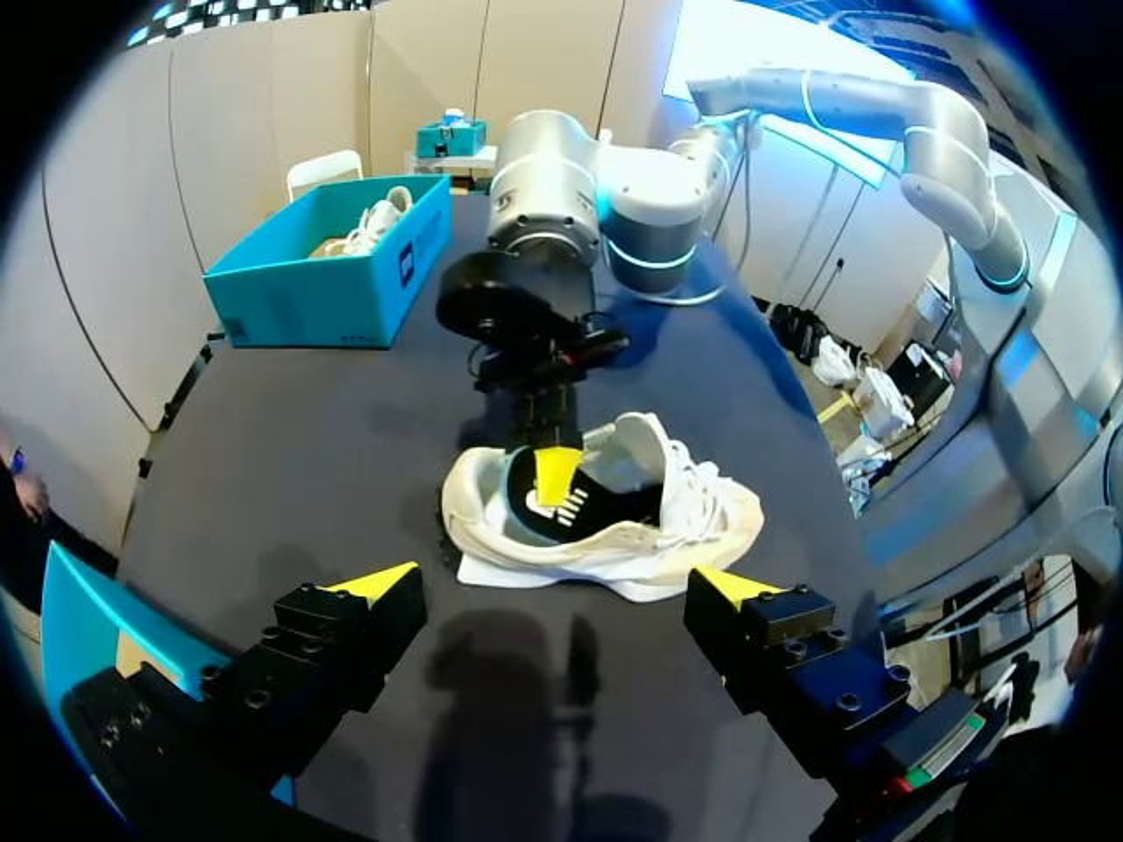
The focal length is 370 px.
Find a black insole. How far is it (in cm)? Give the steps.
Location: (590, 509)
Edges: (571, 541), (588, 475)
Span in the image = √((588 - 571)² + (541 - 475)²) = 68 px
Actual span ≈ 4.7 cm
Distance = focal length · actual span / span in the image = 370 · 4.7 / 68 = 25.6 cm
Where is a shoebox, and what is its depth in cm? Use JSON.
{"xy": [278, 293], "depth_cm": 35.1}
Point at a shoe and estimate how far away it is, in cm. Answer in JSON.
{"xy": [379, 218], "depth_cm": 45.8}
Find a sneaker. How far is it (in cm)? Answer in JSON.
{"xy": [622, 530], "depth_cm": 22.6}
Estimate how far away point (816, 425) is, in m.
0.479
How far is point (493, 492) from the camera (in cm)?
24.6
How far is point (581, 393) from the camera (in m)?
0.442
